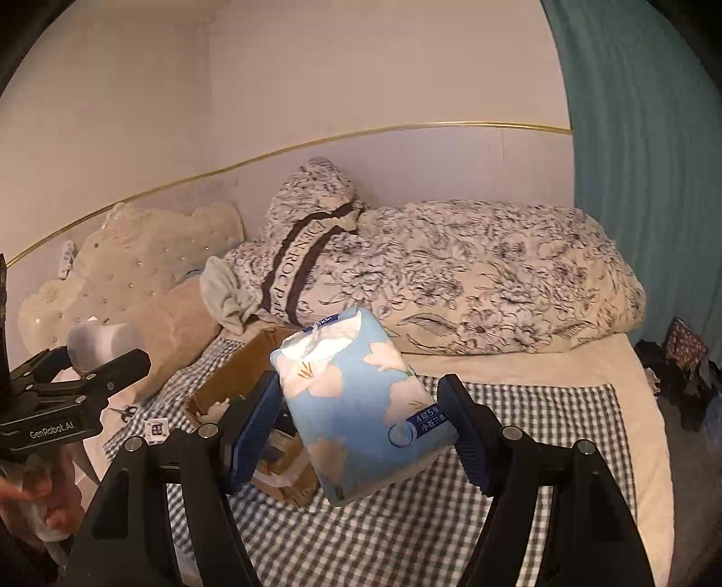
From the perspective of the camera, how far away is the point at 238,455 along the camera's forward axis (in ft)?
0.22

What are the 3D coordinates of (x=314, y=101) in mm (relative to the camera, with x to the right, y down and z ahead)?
(-241, -1052, 1164)

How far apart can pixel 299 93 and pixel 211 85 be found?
0.90 metres

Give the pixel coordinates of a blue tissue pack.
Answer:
(357, 402)

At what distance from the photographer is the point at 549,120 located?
77.1 centimetres

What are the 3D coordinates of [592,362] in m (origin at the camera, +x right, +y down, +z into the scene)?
(0.544, 0.138, 0.475)

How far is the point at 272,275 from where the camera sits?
0.73 m

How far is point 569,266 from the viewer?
21.95 inches

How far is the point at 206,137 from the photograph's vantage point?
1456mm

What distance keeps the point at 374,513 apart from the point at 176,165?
1.94 m

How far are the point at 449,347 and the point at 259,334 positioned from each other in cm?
41.4

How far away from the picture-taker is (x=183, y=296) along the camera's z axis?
0.84 m

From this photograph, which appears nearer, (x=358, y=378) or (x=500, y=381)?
(x=358, y=378)

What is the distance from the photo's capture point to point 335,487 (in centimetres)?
8.0

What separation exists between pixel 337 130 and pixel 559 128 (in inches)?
41.56

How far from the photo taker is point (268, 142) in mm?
1387
